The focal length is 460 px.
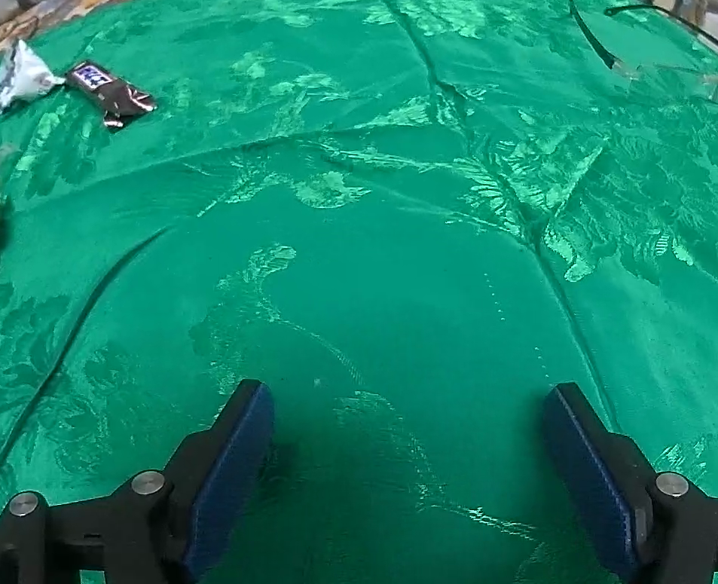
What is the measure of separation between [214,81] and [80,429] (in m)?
0.20

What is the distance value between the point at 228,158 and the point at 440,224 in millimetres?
97

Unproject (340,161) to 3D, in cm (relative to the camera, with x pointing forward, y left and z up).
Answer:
(18.0, 0.8, 5.2)

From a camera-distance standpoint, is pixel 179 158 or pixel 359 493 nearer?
pixel 359 493

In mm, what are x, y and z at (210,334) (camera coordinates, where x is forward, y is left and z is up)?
(139, 46, -13)

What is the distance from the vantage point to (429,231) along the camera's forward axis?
15.5cm

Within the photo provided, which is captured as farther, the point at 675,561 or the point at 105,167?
the point at 105,167

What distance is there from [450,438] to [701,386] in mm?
80

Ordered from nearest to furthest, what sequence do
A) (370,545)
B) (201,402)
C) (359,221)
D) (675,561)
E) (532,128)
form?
(675,561) → (370,545) → (201,402) → (359,221) → (532,128)

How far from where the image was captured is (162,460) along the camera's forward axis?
0.12 meters

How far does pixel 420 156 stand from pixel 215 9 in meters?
0.27

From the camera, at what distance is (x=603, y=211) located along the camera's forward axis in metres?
0.15

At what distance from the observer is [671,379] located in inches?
4.50

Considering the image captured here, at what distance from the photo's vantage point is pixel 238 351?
5.30 inches

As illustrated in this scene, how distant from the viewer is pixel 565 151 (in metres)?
0.18

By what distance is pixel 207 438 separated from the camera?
0.09m

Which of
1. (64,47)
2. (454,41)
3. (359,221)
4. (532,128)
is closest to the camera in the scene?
(359,221)

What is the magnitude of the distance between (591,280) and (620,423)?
0.05 meters

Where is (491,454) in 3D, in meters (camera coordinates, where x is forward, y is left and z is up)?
(0.111, -0.033, -0.042)

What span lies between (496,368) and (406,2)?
281 mm

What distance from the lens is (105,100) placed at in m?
0.21

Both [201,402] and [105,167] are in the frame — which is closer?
[201,402]

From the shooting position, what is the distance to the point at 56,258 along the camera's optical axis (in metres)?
0.17
